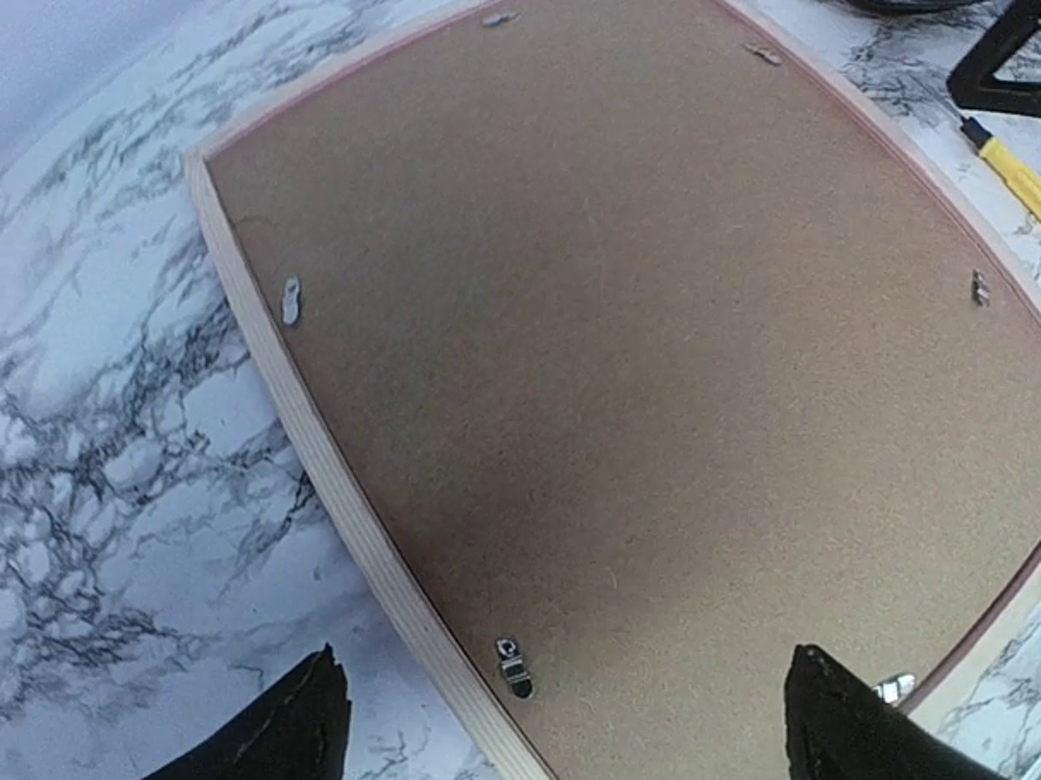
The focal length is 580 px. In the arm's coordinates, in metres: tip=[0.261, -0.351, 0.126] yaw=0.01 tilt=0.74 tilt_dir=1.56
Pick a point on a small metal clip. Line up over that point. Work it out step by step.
Small metal clip: pixel (511, 666)
Spot straight below the gripper: (562, 629)
Error right in the image ≈ -0.019 m
Error up in the image ≈ -0.014 m
Image right, in the arm's axes = (cos(yaw), sin(yaw)) = (cos(0.01), sin(0.01)) = (1.000, 0.010)
Image up, in the arm's axes = (-sin(yaw), cos(yaw)) = (-0.010, 1.000)
Move = error right · image right + error up · image up = -0.019 · (1.000, 0.010) + (-0.014) · (-0.010, 1.000) = (-0.019, -0.014) m
Target = tip + move = (0.261, -0.351) + (-0.019, -0.014) = (0.242, -0.365) m
Distance to move = √((-0.019)² + (-0.014)²) = 0.024 m
Lined up before moving (within 0.02 m)? 0.024 ≥ 0.02, so no
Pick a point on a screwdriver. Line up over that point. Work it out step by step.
Screwdriver: pixel (1033, 192)
Spot straight below the gripper: (562, 629)
Error right in the image ≈ 0.285 m
Error up in the image ≈ 0.206 m
Image right, in the arm's axes = (cos(yaw), sin(yaw)) = (cos(0.01), sin(0.01)) = (1.000, 0.010)
Image up, in the arm's axes = (-sin(yaw), cos(yaw)) = (-0.010, 1.000)
Move = error right · image right + error up · image up = 0.285 · (1.000, 0.010) + 0.206 · (-0.010, 1.000) = (0.283, 0.209) m
Target = tip + move = (0.261, -0.351) + (0.283, 0.209) = (0.544, -0.142) m
Distance to move = √(0.283² + 0.209²) = 0.352 m
Lined up before moving (within 0.02 m)? 0.352 ≥ 0.02, so no
